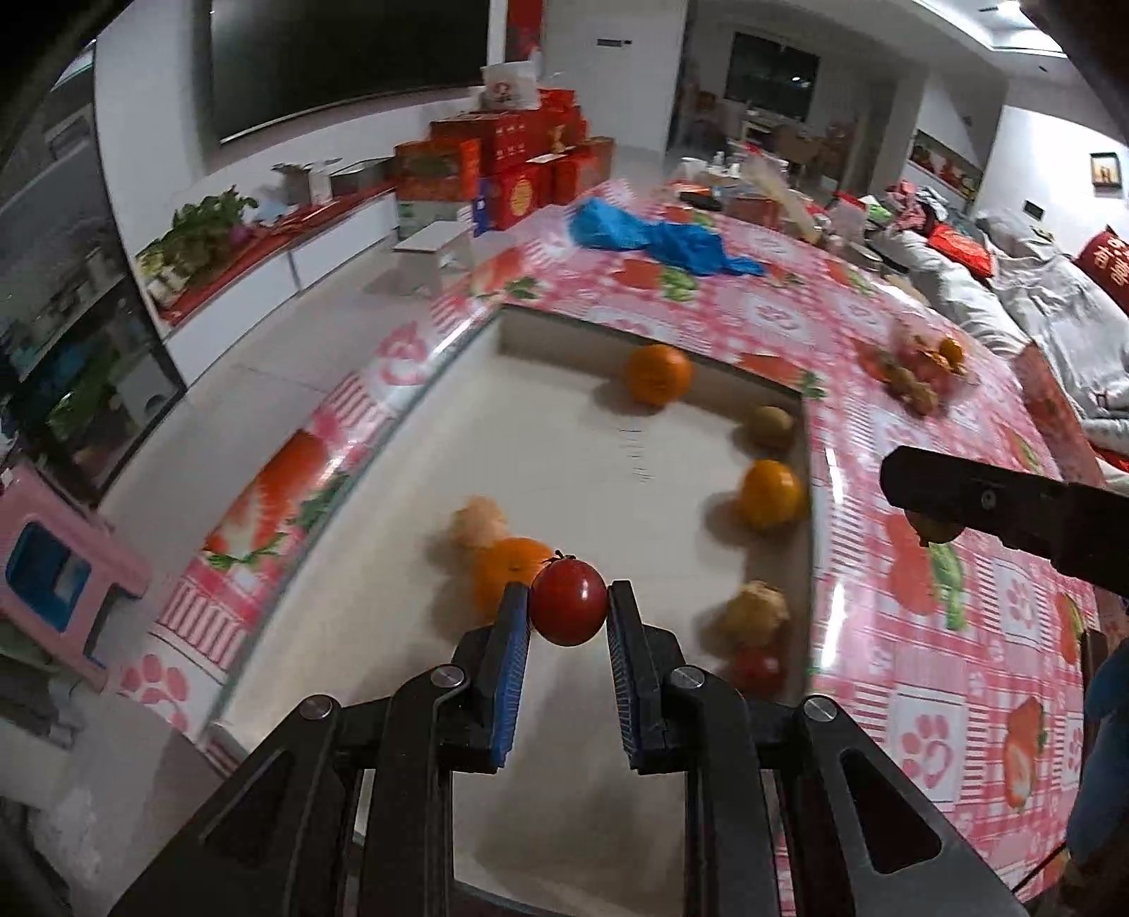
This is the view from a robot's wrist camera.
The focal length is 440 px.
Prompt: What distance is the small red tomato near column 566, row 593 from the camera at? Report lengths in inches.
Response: About 4.4 in

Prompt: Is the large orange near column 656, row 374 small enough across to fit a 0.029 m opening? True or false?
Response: False

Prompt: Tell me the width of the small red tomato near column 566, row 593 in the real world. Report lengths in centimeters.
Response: About 2.2 cm

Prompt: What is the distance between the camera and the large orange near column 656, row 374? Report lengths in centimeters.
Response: About 24.8 cm

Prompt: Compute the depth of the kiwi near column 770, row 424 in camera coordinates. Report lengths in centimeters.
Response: About 24.5 cm

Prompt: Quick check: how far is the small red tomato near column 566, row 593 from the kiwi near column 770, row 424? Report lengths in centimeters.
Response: About 19.3 cm

